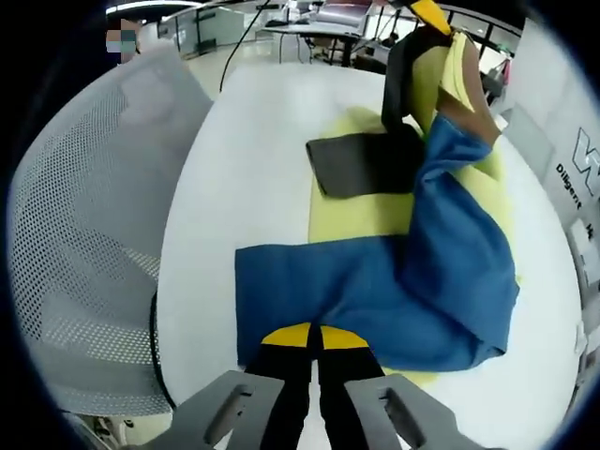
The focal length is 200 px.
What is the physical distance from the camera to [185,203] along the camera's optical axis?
15.4cm

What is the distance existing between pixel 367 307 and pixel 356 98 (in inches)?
13.90

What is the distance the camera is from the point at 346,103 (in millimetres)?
280

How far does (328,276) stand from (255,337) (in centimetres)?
6.5

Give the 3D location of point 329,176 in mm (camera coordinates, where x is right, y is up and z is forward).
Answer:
(17, 54, 180)

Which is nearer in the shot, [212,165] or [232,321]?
[232,321]

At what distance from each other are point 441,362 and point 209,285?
178 millimetres

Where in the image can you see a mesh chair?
(84,234)

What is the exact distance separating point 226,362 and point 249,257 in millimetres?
76

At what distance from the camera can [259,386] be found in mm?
51

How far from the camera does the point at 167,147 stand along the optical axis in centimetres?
17.7

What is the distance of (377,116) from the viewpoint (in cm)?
26.9

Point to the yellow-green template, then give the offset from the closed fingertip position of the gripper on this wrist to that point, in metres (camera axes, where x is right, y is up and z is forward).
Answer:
[361,211], offset (0.032, 0.075, 0.039)

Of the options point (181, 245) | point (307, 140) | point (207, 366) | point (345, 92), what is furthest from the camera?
point (345, 92)

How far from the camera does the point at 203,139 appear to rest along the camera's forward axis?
0.202 meters

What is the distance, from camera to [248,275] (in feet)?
0.426

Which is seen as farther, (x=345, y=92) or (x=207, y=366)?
(x=345, y=92)

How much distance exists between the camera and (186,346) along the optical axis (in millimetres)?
99

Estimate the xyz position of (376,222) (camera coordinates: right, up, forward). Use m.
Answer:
(0.055, 0.010, 0.162)
